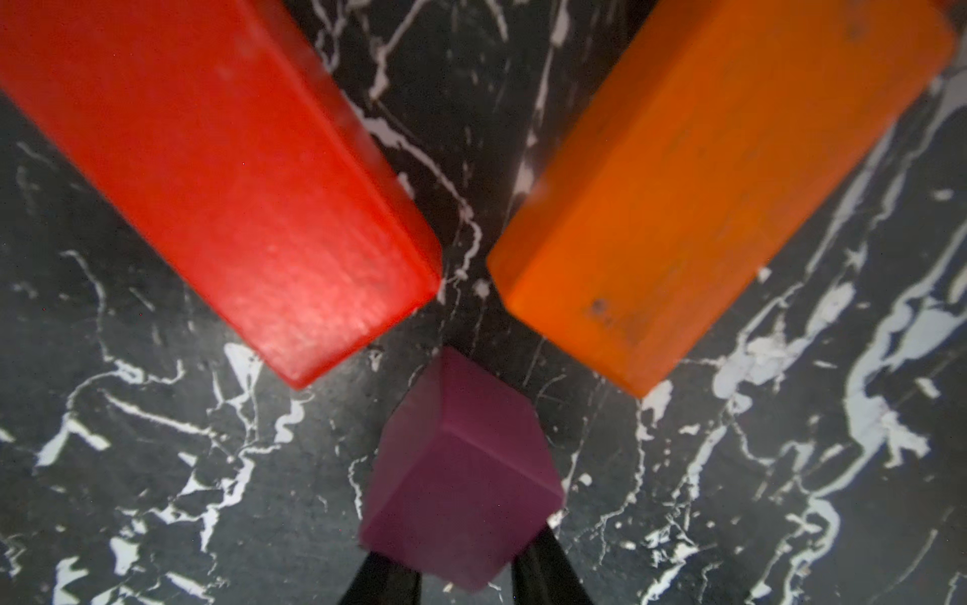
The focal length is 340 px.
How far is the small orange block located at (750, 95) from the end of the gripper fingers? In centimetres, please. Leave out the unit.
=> 9.7
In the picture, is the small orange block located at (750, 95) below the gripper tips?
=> no
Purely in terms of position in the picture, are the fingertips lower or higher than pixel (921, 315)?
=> lower
